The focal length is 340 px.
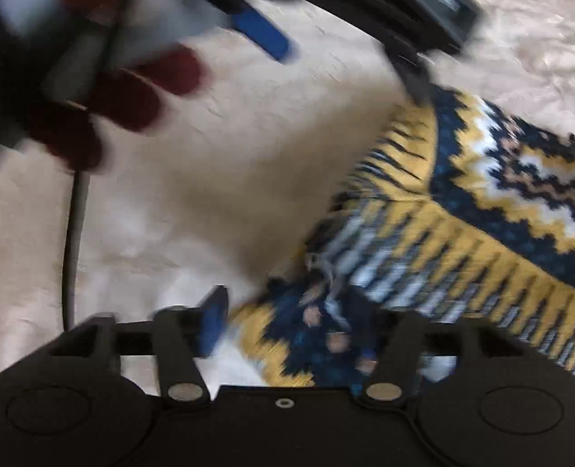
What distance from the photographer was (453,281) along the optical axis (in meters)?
0.171

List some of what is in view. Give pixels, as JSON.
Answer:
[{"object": "black cable", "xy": [72, 236]}, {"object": "garment", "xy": [485, 209]}]

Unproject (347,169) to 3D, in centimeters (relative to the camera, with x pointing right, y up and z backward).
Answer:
(4.3, 4.6, -23.7)

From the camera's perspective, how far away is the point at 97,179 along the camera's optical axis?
28.5 centimetres

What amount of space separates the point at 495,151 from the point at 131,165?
0.301 m

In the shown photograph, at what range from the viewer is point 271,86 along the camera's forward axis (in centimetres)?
29.8

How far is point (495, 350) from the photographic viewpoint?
74 millimetres

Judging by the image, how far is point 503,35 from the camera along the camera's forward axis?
0.998ft

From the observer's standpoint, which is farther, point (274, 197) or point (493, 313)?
point (274, 197)

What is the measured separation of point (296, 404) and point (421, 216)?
0.161 meters

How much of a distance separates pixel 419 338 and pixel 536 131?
23.7 cm

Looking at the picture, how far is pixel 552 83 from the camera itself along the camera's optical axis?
0.251 m

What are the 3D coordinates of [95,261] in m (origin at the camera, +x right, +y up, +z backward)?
(-0.154, -0.024, -0.239)

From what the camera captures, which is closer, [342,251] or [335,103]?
[342,251]

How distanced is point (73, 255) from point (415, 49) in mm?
283

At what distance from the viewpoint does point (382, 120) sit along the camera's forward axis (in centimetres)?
25.2

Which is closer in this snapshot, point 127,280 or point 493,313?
point 493,313

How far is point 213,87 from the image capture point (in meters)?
0.314
